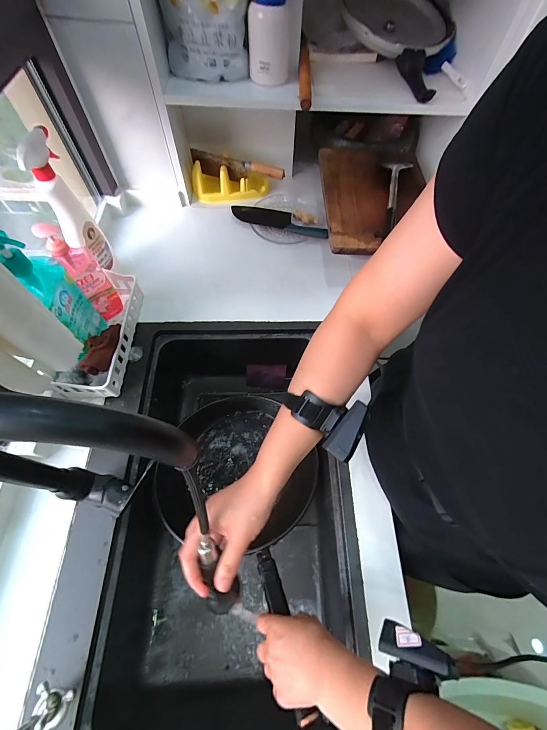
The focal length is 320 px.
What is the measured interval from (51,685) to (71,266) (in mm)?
625

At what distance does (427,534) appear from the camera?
41.6cm

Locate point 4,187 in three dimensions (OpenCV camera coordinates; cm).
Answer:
(-46.0, -30.7, 55.5)

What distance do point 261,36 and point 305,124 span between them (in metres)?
0.259

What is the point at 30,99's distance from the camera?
67.1cm

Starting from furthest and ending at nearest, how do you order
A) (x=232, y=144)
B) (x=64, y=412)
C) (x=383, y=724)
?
1. (x=232, y=144)
2. (x=383, y=724)
3. (x=64, y=412)

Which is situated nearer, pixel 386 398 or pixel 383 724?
pixel 383 724

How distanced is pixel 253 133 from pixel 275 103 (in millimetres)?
156

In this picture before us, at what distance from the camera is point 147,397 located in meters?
0.668

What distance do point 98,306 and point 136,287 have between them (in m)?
0.087

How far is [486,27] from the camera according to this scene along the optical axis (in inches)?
25.26

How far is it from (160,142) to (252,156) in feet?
0.853

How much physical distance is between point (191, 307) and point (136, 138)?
457 mm

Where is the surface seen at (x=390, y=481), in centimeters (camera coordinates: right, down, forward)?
(16.5, 16.2, 45.5)

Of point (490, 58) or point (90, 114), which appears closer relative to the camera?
point (490, 58)

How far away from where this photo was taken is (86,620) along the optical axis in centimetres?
49.9

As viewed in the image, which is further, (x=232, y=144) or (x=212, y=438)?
(x=232, y=144)

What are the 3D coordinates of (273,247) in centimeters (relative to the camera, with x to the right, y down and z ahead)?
(0.1, -31.2, 83.2)

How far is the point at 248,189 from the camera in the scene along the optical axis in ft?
2.975

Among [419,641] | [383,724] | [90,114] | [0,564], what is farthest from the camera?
[90,114]

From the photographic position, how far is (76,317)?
23.35 inches

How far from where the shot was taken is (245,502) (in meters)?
0.376

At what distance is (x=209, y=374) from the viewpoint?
0.865 meters
